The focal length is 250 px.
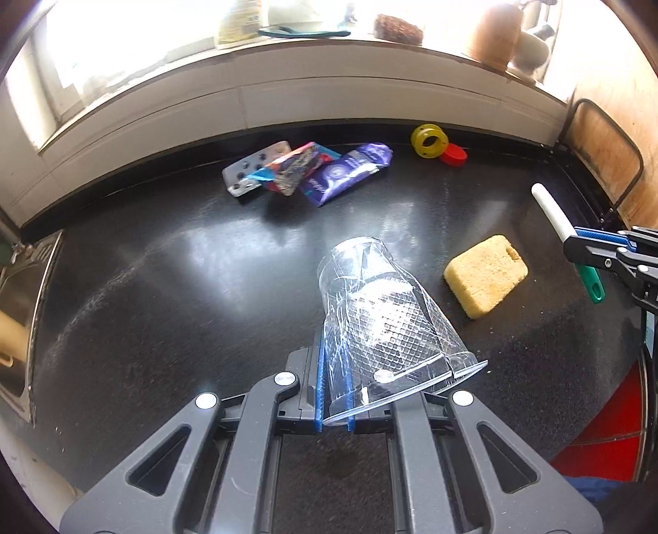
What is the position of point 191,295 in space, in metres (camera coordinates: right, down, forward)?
(-0.148, 0.030, 0.239)

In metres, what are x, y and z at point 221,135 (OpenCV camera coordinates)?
(-0.170, -0.206, 0.330)

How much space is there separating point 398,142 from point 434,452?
0.43 m

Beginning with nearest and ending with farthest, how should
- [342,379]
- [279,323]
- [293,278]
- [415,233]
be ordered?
[342,379]
[279,323]
[293,278]
[415,233]

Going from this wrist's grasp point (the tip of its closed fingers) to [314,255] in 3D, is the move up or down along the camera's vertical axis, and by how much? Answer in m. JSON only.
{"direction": "up", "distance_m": 0.047}

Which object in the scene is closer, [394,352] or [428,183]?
[394,352]

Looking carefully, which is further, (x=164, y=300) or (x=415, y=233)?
(x=415, y=233)

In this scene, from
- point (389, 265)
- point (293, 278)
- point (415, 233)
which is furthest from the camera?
point (415, 233)

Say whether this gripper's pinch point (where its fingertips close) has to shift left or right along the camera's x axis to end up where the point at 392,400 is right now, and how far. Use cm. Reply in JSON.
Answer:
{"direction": "right", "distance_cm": 1.9}

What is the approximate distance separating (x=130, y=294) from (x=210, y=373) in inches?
5.99

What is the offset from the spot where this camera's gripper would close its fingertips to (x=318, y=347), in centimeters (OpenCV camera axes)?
(-0.4, -0.4, -3.6)

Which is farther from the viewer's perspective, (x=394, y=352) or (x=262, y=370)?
(x=262, y=370)

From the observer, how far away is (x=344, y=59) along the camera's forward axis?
0.851 ft

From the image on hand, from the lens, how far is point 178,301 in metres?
0.23

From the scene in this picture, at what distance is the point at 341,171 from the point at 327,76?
148 millimetres

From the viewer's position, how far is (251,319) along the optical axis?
0.23 metres

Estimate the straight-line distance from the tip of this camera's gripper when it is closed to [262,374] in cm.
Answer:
11.2

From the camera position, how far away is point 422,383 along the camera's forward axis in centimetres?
7.1

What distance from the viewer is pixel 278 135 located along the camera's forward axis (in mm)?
342

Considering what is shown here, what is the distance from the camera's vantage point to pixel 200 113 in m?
0.29

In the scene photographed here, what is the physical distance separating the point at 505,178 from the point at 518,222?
0.11 metres

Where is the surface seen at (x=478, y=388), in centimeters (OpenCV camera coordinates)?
(14.4, 11.7, 19.5)

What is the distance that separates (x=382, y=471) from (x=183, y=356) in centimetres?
21.2

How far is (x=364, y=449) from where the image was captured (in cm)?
17.2

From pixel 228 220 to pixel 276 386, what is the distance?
0.848 feet

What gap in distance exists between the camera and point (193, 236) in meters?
0.28

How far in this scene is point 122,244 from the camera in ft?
0.90
